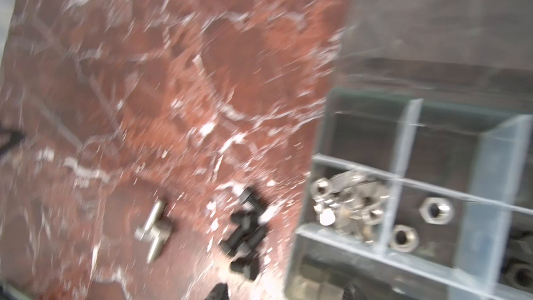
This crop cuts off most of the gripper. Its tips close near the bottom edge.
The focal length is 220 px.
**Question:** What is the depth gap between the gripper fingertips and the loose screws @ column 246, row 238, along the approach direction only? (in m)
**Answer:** About 0.136 m, forward only.

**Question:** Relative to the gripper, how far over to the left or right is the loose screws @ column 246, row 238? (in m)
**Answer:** Probably 0.048 m to the left.

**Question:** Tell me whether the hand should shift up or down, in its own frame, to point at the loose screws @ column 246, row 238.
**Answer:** It's down.

